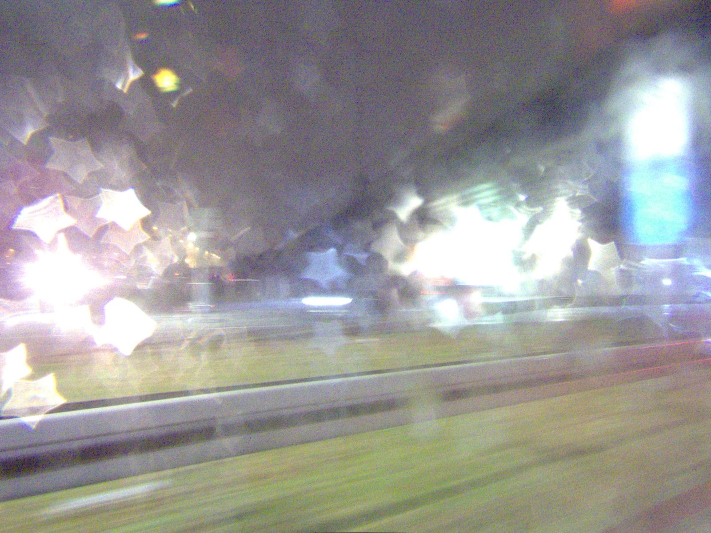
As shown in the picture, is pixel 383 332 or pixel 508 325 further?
pixel 508 325

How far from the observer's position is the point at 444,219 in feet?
93.8

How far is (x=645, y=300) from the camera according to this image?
13604 mm

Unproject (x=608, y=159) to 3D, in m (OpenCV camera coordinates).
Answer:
(3.11, -1.27, 5.34)

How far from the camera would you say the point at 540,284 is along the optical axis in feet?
103

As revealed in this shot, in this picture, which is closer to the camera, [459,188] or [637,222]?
[637,222]

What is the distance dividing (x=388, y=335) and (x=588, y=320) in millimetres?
6200

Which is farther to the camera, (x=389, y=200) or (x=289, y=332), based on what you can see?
(x=389, y=200)

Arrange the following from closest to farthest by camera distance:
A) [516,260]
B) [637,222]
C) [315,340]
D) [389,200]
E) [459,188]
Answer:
[637,222] → [315,340] → [459,188] → [389,200] → [516,260]

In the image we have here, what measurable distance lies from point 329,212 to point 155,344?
31.1m

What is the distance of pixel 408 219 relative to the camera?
1072 inches

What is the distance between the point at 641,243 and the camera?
5141mm

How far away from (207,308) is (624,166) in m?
12.9

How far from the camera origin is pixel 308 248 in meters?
68.4

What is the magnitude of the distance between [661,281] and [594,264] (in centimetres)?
706

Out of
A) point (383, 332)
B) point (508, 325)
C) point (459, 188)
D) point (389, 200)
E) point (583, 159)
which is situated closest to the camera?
point (583, 159)

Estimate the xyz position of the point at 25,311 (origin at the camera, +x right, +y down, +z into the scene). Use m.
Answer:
(-9.17, 1.20, 12.32)

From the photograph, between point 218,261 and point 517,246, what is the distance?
35438 mm

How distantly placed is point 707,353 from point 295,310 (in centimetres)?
1261

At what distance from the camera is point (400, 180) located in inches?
1006

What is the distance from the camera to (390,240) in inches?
1065

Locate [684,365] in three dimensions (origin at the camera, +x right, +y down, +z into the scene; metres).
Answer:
(3.02, 0.87, 3.96)

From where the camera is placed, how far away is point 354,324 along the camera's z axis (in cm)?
900
